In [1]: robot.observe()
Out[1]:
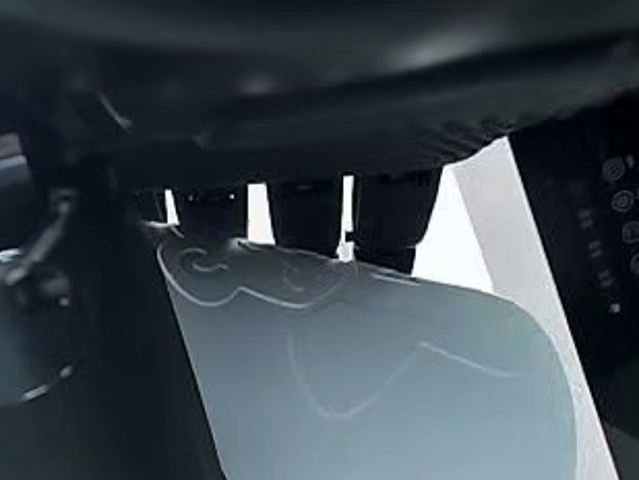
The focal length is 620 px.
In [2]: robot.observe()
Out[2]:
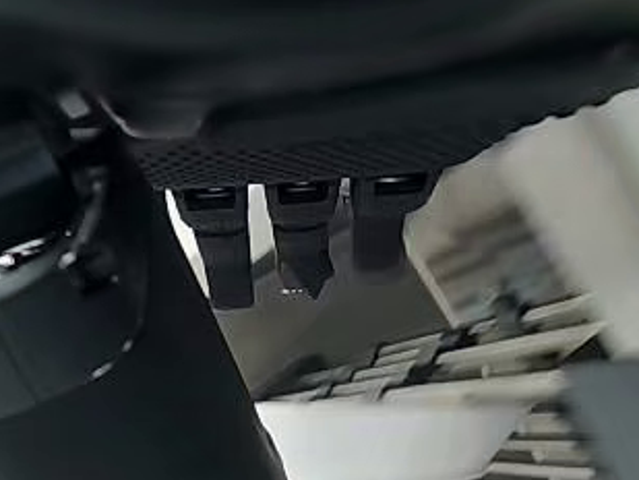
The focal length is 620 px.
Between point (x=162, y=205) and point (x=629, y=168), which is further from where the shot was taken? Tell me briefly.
Point (x=629, y=168) is deeper.
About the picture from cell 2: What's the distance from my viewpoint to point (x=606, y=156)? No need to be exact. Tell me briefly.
The camera is 0.12 m from point (x=606, y=156).
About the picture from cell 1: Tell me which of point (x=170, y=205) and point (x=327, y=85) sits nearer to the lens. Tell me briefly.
Point (x=327, y=85) is closest.
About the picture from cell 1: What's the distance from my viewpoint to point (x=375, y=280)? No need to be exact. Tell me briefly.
I'd say 0.11 m.
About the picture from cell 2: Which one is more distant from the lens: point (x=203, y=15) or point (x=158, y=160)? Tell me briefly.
The more distant is point (x=158, y=160).
